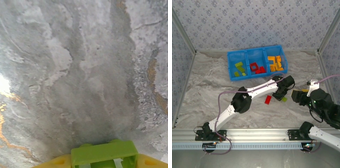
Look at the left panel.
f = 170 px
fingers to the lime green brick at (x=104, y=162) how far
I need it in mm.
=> I'd put it at 12 mm.
